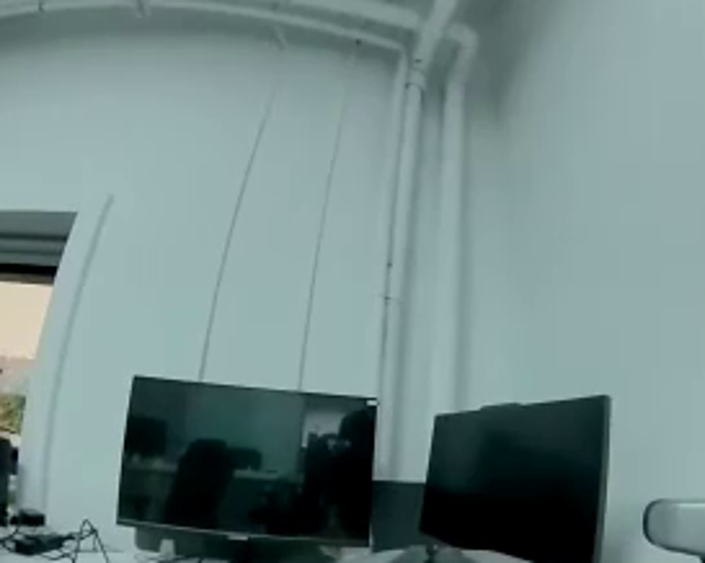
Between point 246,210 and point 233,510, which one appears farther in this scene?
point 246,210

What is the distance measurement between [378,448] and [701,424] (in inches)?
32.61

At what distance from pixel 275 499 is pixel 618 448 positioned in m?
0.82

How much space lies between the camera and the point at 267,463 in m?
0.85

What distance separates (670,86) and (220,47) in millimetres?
1806

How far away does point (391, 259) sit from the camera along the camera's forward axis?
4.254ft

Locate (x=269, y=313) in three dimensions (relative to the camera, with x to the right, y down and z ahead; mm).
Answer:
(-266, 99, 1261)

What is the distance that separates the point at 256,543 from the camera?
0.85 meters

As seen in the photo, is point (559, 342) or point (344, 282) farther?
point (344, 282)

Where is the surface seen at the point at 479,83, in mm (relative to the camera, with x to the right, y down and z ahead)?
(602, -1023, 1872)

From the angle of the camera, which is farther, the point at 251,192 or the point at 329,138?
the point at 329,138

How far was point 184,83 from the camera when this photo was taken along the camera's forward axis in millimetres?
1650

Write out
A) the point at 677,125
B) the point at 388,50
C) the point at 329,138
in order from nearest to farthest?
the point at 677,125
the point at 329,138
the point at 388,50

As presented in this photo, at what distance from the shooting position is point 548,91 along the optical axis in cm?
136.7

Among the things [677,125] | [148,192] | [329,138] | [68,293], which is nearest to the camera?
[677,125]

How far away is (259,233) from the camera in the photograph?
137.9 cm

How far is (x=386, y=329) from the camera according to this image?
118.6 cm

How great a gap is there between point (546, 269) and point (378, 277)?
543 millimetres

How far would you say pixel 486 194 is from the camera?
1544 mm

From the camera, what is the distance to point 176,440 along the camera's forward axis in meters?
0.87

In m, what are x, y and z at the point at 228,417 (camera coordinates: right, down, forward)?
(-0.307, 0.316, 0.897)

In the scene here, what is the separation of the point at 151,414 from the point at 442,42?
1803mm

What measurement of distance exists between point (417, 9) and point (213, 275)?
1392 millimetres
